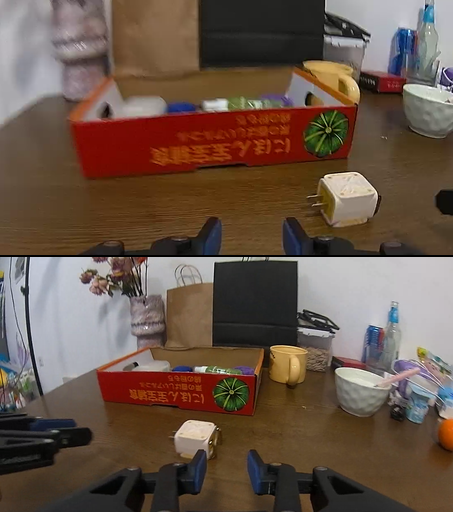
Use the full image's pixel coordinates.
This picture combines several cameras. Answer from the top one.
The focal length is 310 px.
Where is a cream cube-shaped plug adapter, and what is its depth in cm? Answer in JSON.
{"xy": [347, 199], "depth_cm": 24.8}
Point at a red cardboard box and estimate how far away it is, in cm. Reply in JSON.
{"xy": [214, 146], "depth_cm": 33.1}
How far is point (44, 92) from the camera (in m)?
0.683
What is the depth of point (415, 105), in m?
0.447
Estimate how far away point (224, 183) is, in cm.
32.3
